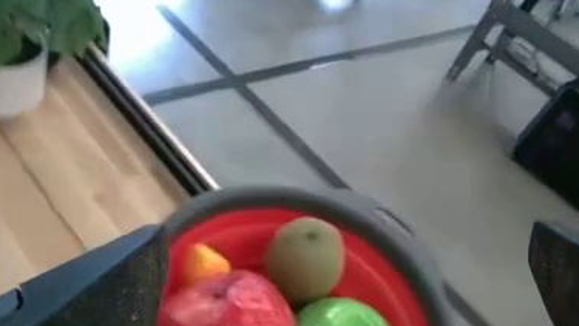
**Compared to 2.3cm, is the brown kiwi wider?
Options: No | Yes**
Yes

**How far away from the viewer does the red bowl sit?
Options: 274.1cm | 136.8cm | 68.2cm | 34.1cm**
34.1cm

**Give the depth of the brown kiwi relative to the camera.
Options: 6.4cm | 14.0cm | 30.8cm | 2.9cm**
30.8cm

